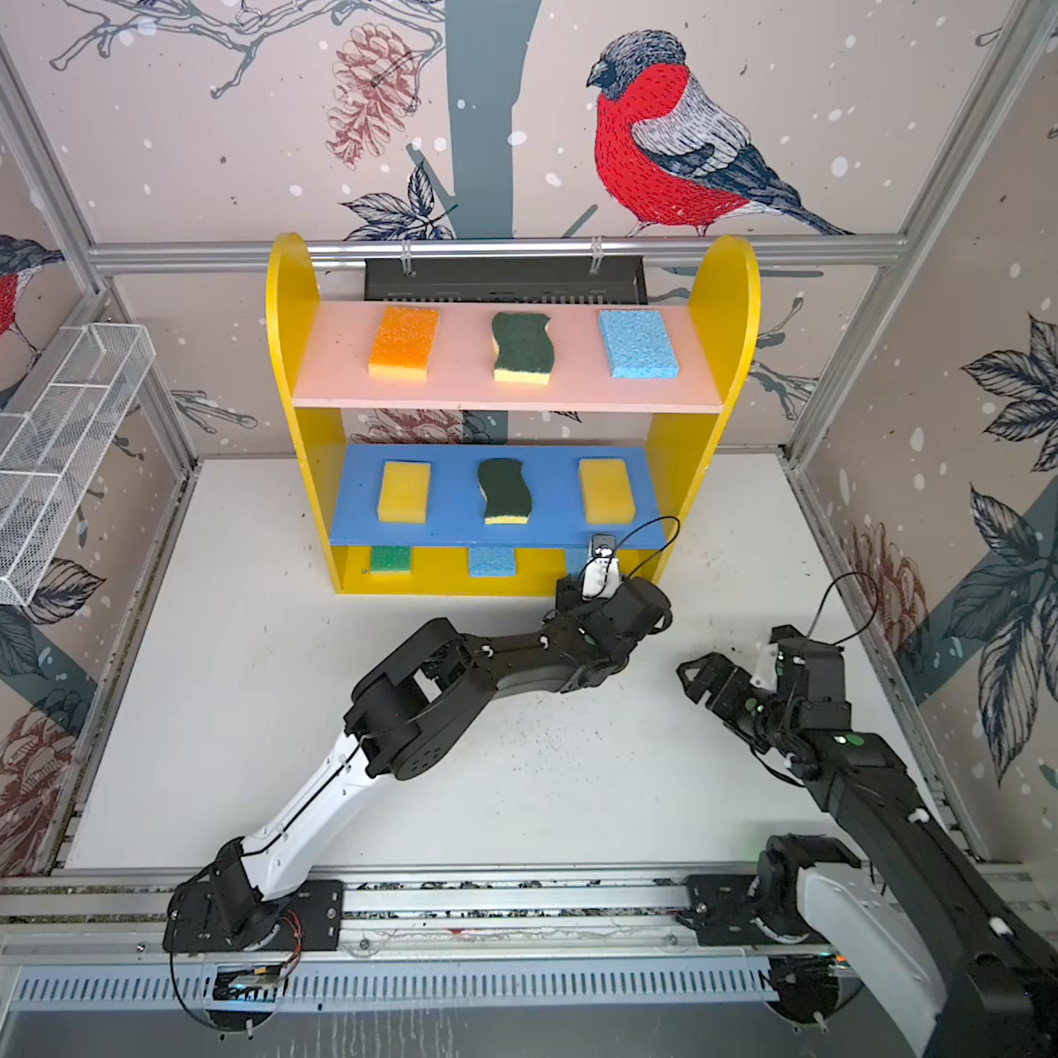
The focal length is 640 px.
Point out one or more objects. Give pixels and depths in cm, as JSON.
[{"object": "yellow sponge", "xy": [403, 500], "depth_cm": 94.5}, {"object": "yellow sponge front", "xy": [609, 499], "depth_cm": 94.3}, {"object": "green topped yellow sponge", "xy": [386, 559], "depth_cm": 105.1}]
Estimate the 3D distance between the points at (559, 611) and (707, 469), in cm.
28.6
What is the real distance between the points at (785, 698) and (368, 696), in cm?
44.4
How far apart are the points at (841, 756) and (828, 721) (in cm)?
6.2
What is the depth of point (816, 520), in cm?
119.4
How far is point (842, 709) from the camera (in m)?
0.65
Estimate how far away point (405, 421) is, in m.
1.23
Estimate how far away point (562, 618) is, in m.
0.80
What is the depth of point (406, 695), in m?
0.60
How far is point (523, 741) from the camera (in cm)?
88.2
